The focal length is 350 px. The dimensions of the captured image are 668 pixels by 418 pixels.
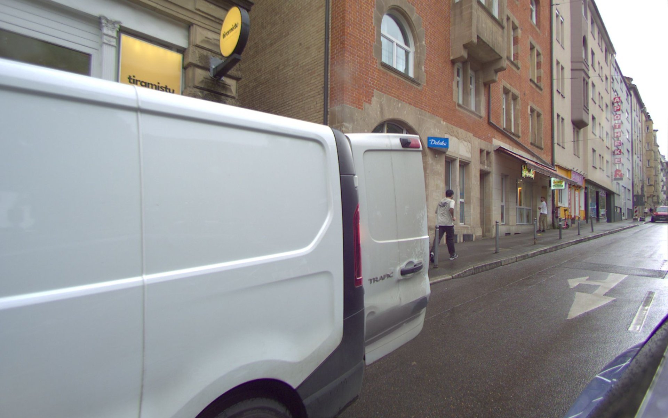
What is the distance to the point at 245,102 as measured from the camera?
1.41 metres

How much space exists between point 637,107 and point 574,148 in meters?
42.5

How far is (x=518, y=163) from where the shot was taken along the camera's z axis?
55.7 feet

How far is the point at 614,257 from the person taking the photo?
10351 mm

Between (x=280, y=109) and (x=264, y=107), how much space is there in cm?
10

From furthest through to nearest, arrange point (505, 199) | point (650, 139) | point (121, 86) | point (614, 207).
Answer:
1. point (650, 139)
2. point (614, 207)
3. point (505, 199)
4. point (121, 86)

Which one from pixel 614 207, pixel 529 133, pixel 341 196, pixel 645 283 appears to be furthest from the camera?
pixel 614 207

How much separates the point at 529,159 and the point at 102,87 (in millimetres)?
18303

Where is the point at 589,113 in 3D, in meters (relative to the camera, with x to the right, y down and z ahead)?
(19.26, -6.55, 25.61)

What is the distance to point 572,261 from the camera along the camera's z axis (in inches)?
375

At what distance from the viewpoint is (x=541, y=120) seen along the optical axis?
66.0 ft

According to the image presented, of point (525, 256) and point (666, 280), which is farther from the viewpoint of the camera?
point (525, 256)

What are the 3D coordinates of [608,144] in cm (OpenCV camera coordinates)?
(2640, -553, 3271)

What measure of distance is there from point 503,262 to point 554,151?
53.3ft

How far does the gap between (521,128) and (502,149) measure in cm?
313

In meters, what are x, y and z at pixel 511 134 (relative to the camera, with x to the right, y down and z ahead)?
(8.59, -3.20, 16.25)

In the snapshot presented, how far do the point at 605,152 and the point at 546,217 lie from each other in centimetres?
2004

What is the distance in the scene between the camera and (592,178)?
28.1 meters

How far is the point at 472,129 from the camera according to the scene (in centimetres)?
1360

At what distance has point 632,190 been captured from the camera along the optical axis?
155 feet

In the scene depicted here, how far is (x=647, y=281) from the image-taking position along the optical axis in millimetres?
7030

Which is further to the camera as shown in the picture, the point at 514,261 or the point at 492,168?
the point at 492,168

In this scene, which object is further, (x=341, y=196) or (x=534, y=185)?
(x=534, y=185)
